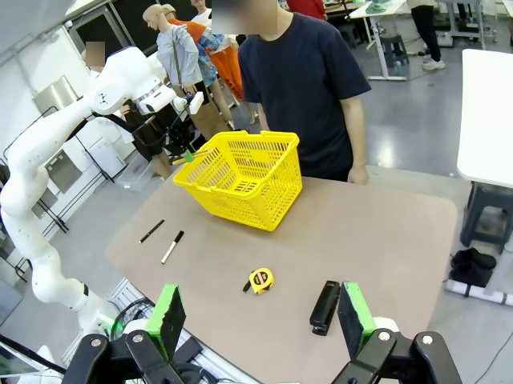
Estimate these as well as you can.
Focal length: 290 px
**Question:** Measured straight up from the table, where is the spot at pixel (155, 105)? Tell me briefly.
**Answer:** Measured up from the table, the spot at pixel (155, 105) is at 454 mm.

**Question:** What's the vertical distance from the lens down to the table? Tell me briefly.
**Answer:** The lens's height over the table is 596 mm.

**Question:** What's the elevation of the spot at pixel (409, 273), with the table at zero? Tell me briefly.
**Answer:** The spot at pixel (409, 273) is 0 mm above the table.

